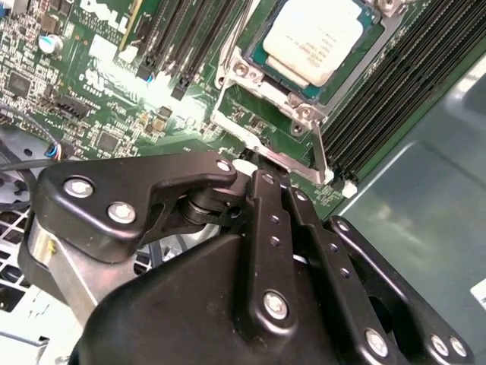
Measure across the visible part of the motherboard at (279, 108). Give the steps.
Real span ≈ 25.7 cm
Endpoints: (15, 108), (427, 108)
Apparent span = 427 - 15 = 412 px
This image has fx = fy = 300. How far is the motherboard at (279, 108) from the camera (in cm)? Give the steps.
Distance = focal length · real span / apparent span = 300 · 25.7 / 412 = 18.7 cm
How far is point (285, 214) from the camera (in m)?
0.104
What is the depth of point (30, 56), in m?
0.170
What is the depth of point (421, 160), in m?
0.179
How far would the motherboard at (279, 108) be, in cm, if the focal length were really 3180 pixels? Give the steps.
Distance = focal length · real span / apparent span = 3180 · 25.7 / 412 = 198.4 cm
